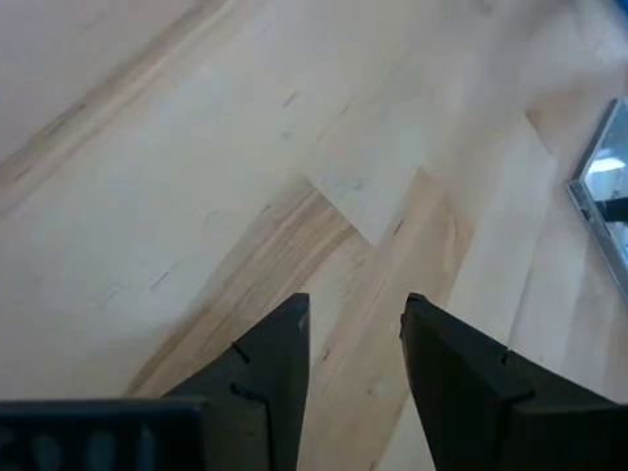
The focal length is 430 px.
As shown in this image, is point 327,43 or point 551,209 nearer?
point 327,43

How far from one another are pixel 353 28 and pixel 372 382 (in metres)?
0.137

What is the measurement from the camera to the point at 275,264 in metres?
0.135

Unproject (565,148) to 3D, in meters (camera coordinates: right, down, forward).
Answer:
(0.156, -0.054, 0.258)

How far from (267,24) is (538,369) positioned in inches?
5.32

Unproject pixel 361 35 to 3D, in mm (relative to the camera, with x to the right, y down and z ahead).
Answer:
(19, -81, 172)

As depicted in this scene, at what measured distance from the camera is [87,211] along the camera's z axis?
10.8cm

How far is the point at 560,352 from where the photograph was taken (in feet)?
0.709

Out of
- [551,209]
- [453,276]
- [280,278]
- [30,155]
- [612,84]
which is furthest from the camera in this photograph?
[612,84]

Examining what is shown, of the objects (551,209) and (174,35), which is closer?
(174,35)

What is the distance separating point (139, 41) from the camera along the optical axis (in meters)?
0.122

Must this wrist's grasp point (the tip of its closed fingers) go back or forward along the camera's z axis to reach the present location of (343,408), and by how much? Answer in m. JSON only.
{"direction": "forward", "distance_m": 0.031}

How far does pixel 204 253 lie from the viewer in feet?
0.404

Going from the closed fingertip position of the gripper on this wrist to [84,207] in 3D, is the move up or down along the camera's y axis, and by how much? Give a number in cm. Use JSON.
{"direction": "up", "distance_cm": 2.7}

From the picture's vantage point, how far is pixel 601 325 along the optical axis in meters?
0.246

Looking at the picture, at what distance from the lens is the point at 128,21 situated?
121 mm

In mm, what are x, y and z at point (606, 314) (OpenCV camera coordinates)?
(177, 48, 251)

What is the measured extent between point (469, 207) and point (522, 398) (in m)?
0.146

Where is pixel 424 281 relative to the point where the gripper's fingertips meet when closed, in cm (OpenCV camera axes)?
(3.3, -0.1, 6.0)

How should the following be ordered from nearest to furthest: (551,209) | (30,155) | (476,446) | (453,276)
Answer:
(476,446) → (30,155) → (453,276) → (551,209)

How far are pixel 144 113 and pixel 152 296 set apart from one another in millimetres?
51

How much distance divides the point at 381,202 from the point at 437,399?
0.094 metres

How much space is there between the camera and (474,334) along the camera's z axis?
3.20 inches

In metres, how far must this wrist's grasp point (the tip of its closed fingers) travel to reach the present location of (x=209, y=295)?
0.044

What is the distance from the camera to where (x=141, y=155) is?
0.386ft

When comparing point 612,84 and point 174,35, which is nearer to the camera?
point 174,35

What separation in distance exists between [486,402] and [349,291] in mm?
87
